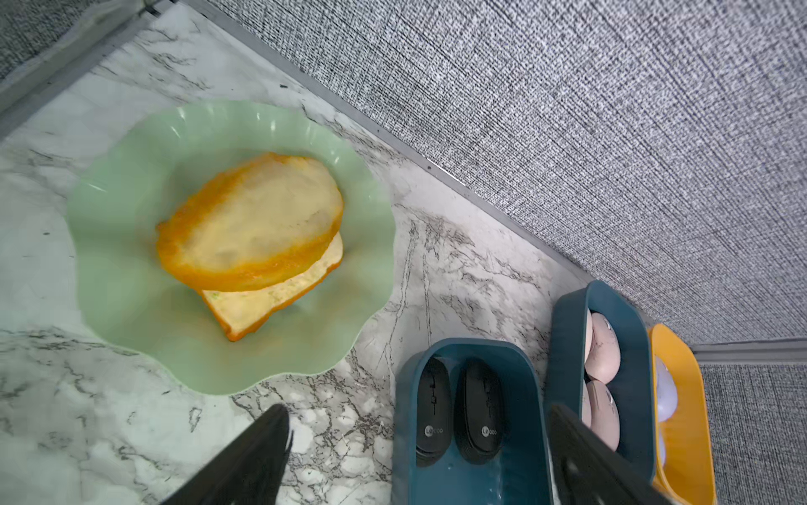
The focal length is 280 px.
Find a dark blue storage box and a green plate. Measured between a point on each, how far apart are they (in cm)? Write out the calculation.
Dark blue storage box: pixel (511, 479), depth ~ 30.8 cm
Green plate: pixel (141, 311), depth ~ 19.0 cm
Gap in the image plane ~ 34.9 cm
Depth gap = 30.8 - 19.0 = 11.8 cm
Distance = sqrt(gap in the image plane**2 + depth gap**2) = sqrt(34.9**2 + 11.8**2) = 36.8 cm
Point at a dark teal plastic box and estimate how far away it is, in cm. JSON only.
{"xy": [631, 384], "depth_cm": 43.1}
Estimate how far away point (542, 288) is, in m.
0.455
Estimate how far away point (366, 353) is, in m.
0.296
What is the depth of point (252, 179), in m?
0.202
